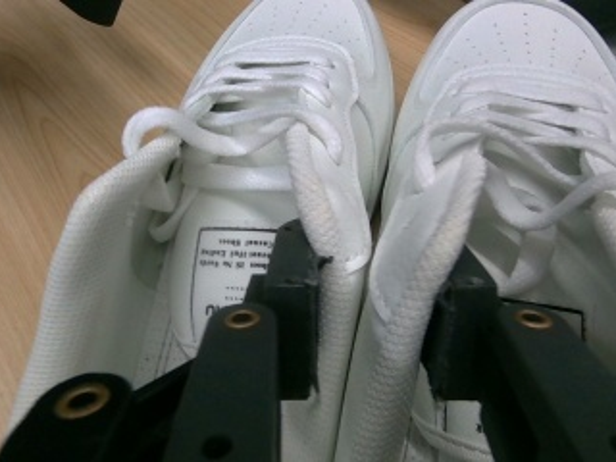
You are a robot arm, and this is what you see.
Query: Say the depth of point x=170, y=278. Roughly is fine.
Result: Around 14 centimetres.
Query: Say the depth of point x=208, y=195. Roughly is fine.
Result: Around 14 centimetres.
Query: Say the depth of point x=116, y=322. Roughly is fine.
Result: Around 11 centimetres.
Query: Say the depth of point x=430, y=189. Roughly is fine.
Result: Around 10 centimetres.
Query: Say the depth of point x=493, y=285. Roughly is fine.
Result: Around 7 centimetres.
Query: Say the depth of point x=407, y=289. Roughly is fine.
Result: Around 8 centimetres.
